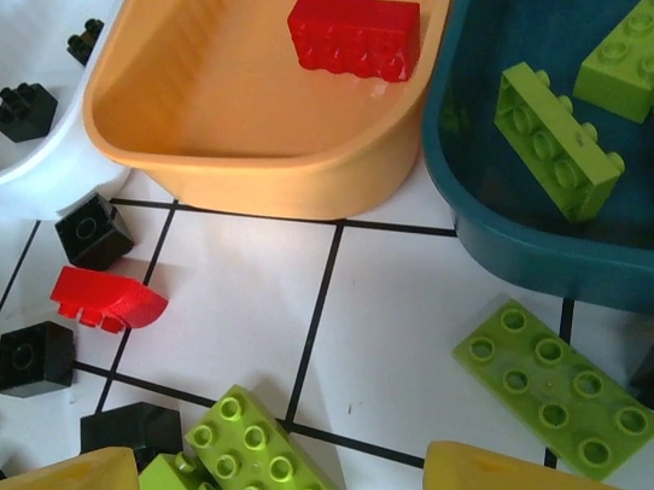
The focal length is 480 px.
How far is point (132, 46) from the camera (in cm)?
24.9
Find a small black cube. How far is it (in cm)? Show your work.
Location: (35, 365)
Opposite edges: (34, 326), (34, 395)
Size in the image = 395 − 326 = 69 px
Physical size ≈ 3.6 cm
Depth = focal length × physical size / size in the image = 480 × 3.6 / 69 = 25.0 cm
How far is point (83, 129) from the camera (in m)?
0.239
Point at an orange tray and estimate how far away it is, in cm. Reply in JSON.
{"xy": [202, 99], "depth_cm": 28.9}
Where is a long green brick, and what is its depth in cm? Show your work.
Location: (555, 147)
Opposite edges: (501, 82), (604, 200)
Size in the image = √((604 − 501)² + (200 − 82)²) = 157 px
Physical size ≈ 6.4 cm
Depth = focal length × physical size / size in the image = 480 × 6.4 / 157 = 19.6 cm
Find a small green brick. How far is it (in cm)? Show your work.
Location: (594, 425)
Opposite edges: (527, 423), (583, 357)
Size in the image = √((583 − 527)² + (423 − 357)²) = 87 px
Physical size ≈ 3.1 cm
Depth = focal length × physical size / size in the image = 480 × 3.1 / 87 = 17.1 cm
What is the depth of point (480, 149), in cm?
21.8
